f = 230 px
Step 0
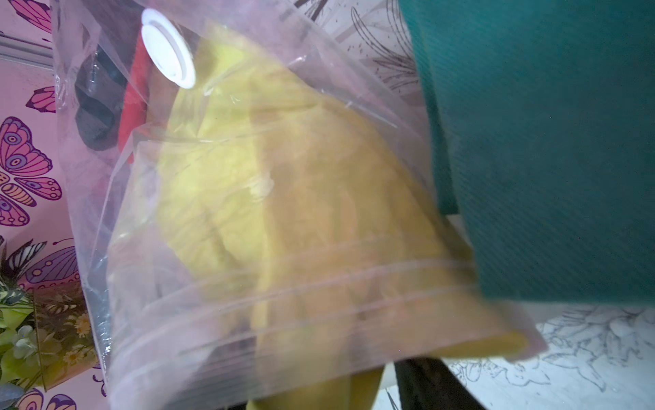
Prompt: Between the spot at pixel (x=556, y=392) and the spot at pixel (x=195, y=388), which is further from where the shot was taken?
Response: The spot at pixel (x=556, y=392)

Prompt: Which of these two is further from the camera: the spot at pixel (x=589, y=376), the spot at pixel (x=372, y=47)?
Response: The spot at pixel (x=372, y=47)

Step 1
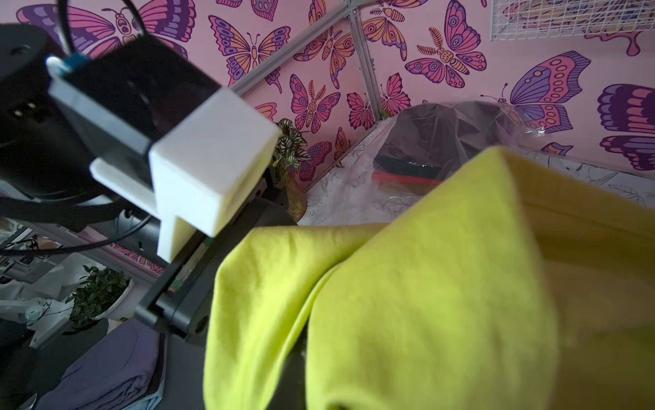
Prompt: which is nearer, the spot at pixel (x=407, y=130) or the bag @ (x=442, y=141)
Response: The bag @ (x=442, y=141)

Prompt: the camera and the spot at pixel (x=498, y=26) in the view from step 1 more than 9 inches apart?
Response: Yep

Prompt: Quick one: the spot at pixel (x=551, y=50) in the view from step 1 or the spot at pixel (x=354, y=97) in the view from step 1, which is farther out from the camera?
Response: The spot at pixel (x=354, y=97) in the view from step 1

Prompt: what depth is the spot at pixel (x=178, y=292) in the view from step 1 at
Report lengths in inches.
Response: 4.1 inches

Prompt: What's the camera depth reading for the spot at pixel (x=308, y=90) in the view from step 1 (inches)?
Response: 31.6 inches

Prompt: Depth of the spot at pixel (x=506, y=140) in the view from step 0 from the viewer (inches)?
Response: 2.8 inches

